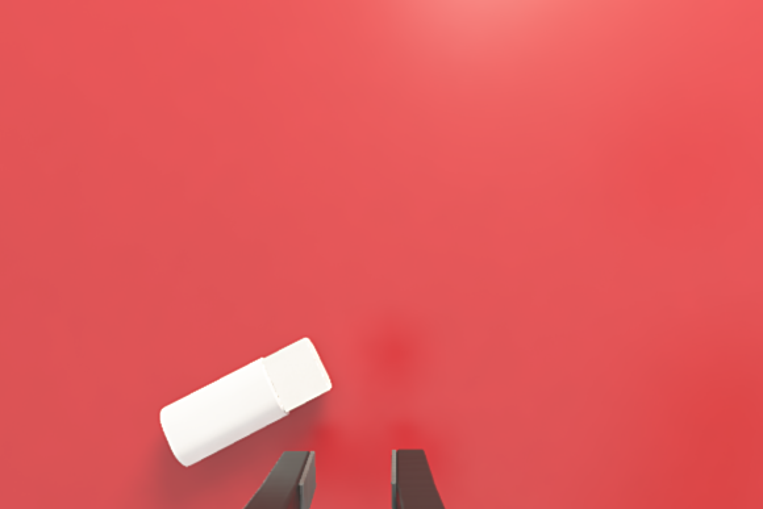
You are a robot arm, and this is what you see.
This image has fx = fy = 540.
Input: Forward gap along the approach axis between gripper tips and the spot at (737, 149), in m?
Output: 0.062 m
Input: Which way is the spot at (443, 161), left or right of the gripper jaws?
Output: Right
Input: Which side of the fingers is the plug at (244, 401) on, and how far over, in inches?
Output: 1.6 in left
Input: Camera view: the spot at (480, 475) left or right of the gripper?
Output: Right
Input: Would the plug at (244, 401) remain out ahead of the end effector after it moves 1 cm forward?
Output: Yes
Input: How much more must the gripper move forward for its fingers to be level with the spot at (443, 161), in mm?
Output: 60 mm
